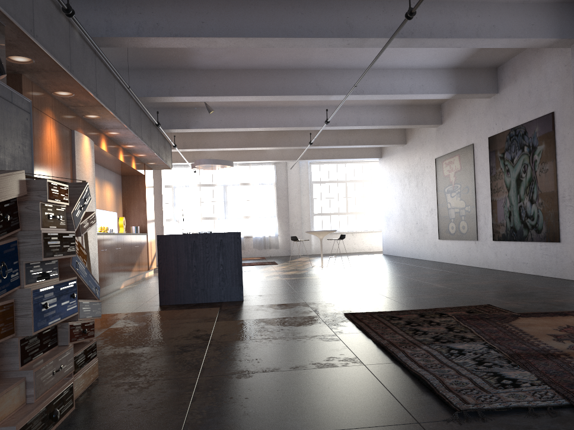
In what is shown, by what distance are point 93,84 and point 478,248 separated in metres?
8.32

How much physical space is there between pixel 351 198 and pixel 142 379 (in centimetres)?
1873

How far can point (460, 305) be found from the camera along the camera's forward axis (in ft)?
19.4

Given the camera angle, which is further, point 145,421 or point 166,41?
point 166,41

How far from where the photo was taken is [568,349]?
351 cm

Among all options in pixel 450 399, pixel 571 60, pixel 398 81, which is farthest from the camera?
pixel 398 81

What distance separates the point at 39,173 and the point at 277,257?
14436 mm

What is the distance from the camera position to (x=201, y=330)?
16.8 ft

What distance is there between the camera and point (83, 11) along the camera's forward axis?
22.0ft

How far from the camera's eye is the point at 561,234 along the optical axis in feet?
27.0

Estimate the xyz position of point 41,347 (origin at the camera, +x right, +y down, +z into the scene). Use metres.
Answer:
(-1.28, 0.69, 2.78)

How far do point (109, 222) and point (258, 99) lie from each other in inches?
183

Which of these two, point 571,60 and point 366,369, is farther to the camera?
point 571,60

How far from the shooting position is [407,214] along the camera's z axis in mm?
16094

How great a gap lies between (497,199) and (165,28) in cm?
703

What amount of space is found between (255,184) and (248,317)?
15504 mm

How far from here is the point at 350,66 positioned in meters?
9.77

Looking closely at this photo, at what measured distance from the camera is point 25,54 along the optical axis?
5120 mm

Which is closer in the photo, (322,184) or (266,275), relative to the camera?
(266,275)

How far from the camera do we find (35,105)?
6032 mm

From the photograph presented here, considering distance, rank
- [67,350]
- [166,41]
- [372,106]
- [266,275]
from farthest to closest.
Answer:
1. [372,106]
2. [266,275]
3. [166,41]
4. [67,350]

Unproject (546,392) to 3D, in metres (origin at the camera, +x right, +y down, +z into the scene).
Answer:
(1.36, 0.93, 2.69)

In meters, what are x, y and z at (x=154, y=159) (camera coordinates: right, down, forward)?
(-2.99, -1.26, 12.01)
